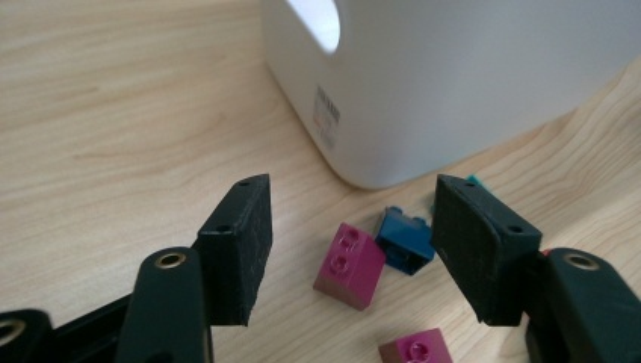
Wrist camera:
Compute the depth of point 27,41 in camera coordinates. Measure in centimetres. 25.2 cm
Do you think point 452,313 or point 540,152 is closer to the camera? point 452,313
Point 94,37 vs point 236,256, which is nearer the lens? point 236,256
